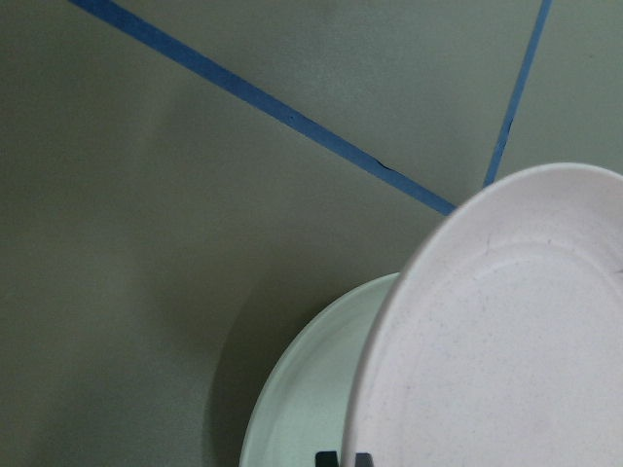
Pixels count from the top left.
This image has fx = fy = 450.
Prompt: Calculate the distance from the spot at pixel (131, 421) to the spot at pixel (17, 247). Use cm. No need to be exact.
Response: 10

Prompt: What's the range from the camera to the spot at pixel (218, 38), in cm? No need to be exact.
Response: 23

Prompt: Could you tell me how far apart the spot at pixel (218, 38) and the spot at pixel (525, 370) really are, in cm? No need to be exact.
Response: 22

